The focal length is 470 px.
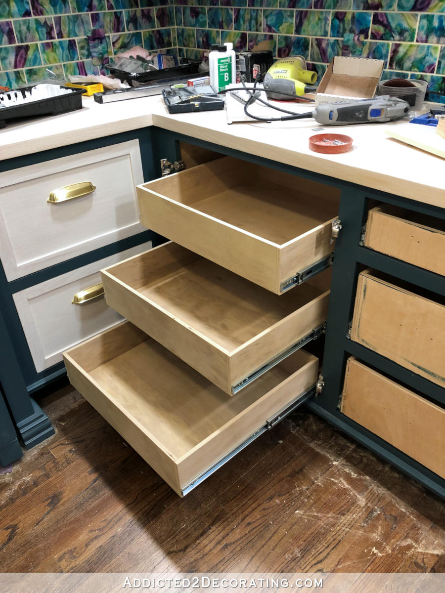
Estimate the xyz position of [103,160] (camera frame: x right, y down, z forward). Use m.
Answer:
(-0.34, -0.39, 1.34)

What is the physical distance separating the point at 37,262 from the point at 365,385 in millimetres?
936

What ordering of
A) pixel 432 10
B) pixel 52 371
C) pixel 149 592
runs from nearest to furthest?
pixel 149 592
pixel 432 10
pixel 52 371

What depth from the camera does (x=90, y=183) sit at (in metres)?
1.33

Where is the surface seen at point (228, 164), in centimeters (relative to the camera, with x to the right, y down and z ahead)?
(2, -43, 151)

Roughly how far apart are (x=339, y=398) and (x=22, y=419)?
2.95 ft

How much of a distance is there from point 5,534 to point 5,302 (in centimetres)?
58

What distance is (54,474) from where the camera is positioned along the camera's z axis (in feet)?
4.25

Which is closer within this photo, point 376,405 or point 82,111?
point 376,405

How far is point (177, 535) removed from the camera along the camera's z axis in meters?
1.13

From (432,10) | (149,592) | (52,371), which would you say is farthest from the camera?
(52,371)

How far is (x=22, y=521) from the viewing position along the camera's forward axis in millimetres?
1183

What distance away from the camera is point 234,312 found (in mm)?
1363

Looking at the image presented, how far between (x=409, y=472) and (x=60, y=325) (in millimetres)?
1060

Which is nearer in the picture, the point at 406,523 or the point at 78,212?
the point at 406,523

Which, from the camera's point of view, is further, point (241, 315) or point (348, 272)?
point (241, 315)

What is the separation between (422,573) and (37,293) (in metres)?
1.19

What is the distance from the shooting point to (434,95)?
1.32 m

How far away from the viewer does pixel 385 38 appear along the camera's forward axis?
1369 mm

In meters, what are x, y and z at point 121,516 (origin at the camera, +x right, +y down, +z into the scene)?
(-0.26, 0.56, 1.18)

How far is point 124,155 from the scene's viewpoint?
1384mm

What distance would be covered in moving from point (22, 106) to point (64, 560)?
1145mm

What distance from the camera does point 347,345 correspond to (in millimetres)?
1174
